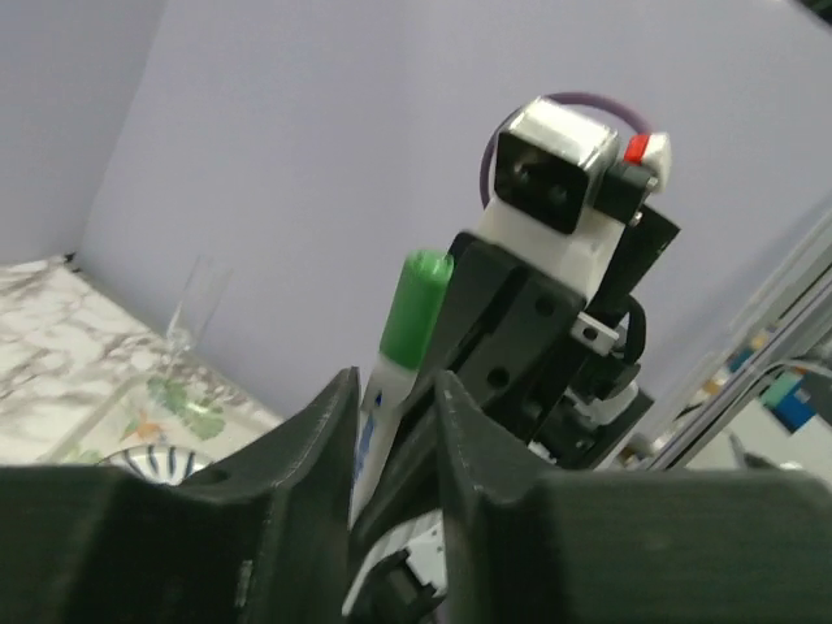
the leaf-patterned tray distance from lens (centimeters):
74
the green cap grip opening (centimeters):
1
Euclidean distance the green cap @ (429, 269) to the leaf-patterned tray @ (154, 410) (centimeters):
75
